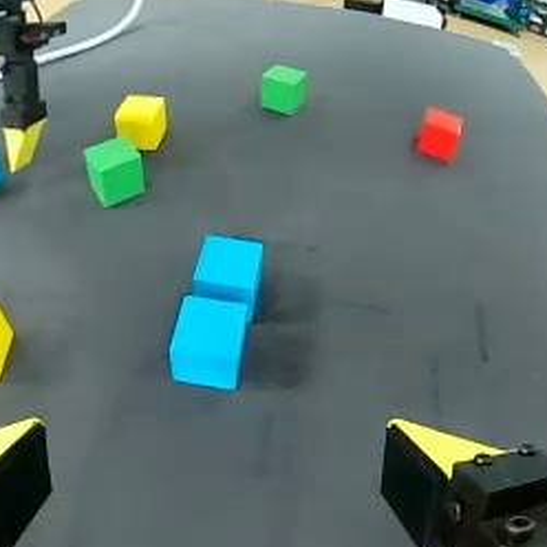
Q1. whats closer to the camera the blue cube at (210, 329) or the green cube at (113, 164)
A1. the blue cube

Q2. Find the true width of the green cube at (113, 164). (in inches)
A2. about 1.4 in

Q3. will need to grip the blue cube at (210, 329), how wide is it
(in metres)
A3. about 0.030 m

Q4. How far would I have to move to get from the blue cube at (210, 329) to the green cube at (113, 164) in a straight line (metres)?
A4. about 0.135 m

